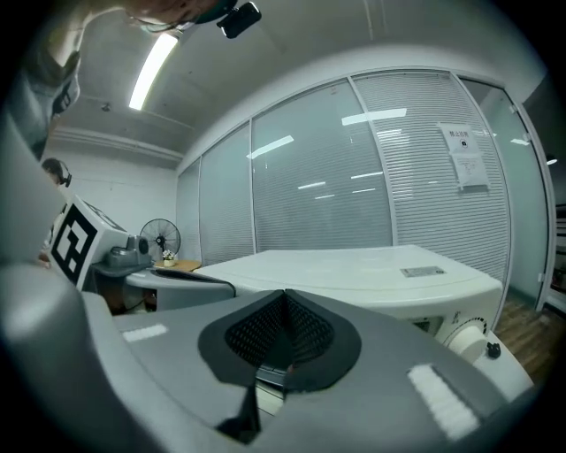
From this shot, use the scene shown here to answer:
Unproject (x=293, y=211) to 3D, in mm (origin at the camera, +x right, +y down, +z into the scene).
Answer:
(61, -104, 1005)

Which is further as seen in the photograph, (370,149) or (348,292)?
(370,149)

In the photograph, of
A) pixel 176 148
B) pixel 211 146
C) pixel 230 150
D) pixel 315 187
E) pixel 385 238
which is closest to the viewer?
pixel 385 238

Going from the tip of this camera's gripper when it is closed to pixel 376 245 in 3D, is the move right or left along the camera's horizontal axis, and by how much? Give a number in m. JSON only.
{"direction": "right", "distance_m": 0.563}

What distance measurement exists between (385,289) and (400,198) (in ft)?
2.742

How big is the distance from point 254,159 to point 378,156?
1.050 m

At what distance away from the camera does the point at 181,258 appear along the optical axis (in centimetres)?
215.4

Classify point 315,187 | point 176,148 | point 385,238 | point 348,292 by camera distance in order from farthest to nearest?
point 176,148
point 315,187
point 385,238
point 348,292

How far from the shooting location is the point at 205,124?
5.753 ft

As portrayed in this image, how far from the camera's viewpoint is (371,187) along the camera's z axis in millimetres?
728

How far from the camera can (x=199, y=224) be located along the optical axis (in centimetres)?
173.5

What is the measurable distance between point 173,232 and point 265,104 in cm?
266.3

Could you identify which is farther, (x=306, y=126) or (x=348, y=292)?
(x=306, y=126)

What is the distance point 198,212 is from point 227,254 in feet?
2.850

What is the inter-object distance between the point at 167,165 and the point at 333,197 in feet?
10.938

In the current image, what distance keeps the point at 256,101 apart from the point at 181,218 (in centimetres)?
225.0

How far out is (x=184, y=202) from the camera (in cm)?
204.3

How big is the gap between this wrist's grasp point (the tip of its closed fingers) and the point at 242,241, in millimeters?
1249

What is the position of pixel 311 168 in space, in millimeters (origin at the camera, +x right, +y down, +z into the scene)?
(195, -411, 926)

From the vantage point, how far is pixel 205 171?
5.485 feet

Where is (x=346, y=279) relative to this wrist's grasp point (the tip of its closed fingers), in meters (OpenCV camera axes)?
(0.076, 0.008, 0.030)

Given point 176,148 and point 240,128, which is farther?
point 176,148

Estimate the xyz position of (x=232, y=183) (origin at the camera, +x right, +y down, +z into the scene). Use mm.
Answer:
(-576, -448, 1366)

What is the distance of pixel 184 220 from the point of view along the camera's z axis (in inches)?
80.28

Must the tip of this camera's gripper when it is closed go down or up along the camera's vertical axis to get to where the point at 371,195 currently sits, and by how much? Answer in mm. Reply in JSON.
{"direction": "up", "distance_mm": 230}

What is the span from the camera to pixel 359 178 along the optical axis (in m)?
0.765

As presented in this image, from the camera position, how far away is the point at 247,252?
125.4 cm
